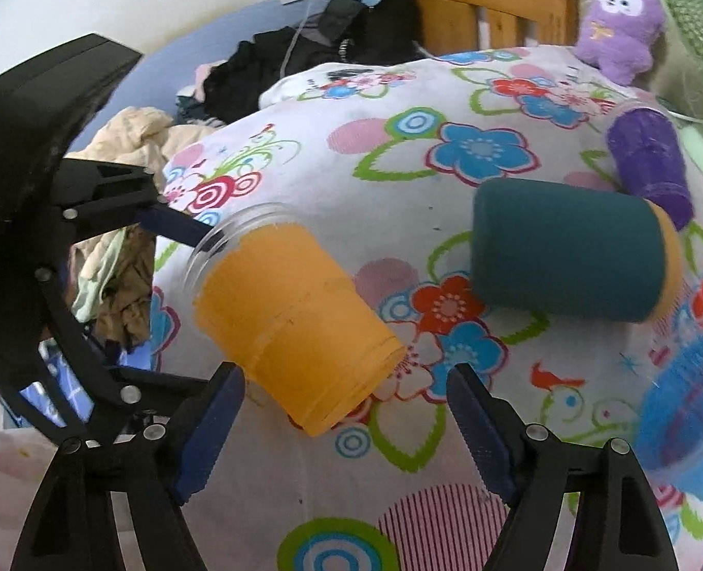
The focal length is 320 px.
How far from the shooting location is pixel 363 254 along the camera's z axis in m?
0.19

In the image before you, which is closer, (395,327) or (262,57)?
(395,327)

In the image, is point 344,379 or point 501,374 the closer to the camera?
point 344,379

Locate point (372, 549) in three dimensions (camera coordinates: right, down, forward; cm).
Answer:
(1.0, 11.7, 10.4)

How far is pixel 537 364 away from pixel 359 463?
96 mm

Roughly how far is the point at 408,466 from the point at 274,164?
249 millimetres

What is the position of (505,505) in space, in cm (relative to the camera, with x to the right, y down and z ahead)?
(6.8, 9.7, 10.2)

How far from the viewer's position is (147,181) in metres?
0.16

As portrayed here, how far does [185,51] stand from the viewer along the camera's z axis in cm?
84.6

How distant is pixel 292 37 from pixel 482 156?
102.1 centimetres

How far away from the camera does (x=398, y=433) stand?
0.13 m

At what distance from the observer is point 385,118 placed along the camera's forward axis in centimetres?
26.5

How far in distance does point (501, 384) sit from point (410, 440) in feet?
0.16

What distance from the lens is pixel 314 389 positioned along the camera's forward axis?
0.337 feet

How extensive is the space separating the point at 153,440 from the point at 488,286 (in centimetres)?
13.6

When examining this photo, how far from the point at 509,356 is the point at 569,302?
0.04 metres

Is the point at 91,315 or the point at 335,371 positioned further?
the point at 91,315

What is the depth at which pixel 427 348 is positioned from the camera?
0.15 metres

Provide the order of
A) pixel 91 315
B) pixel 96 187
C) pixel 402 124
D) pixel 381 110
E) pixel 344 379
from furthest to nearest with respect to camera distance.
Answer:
pixel 91 315, pixel 381 110, pixel 402 124, pixel 96 187, pixel 344 379

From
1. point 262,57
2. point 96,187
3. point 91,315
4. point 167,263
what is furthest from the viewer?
point 262,57

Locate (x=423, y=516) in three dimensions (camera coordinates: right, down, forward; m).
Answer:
(0.032, 0.101, 0.109)

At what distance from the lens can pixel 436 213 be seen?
19.3cm

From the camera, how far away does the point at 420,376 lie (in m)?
0.14
